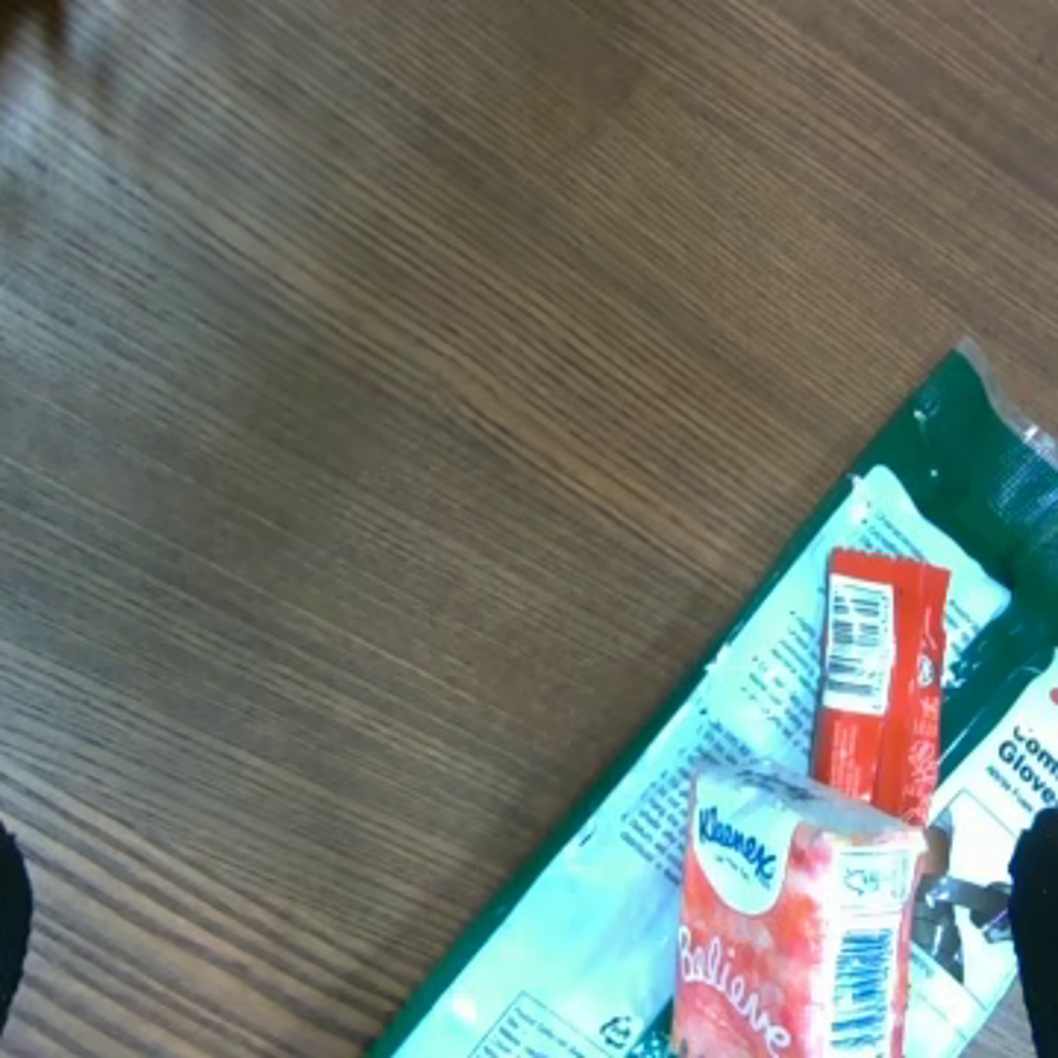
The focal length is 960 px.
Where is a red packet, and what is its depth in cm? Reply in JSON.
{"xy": [886, 642], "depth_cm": 23.0}
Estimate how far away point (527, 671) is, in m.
0.236
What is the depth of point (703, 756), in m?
0.234
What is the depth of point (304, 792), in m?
0.226
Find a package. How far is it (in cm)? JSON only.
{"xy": [800, 856], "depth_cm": 18.9}
